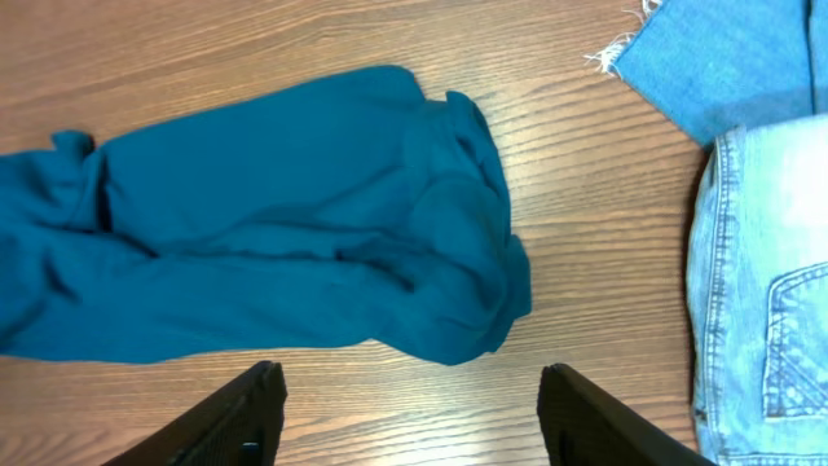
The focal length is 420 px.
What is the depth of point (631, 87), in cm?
35.3
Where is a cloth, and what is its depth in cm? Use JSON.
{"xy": [722, 60], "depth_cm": 33.7}
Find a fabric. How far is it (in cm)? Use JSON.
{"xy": [286, 220], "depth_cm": 40.8}
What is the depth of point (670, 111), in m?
0.345
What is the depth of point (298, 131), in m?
0.403
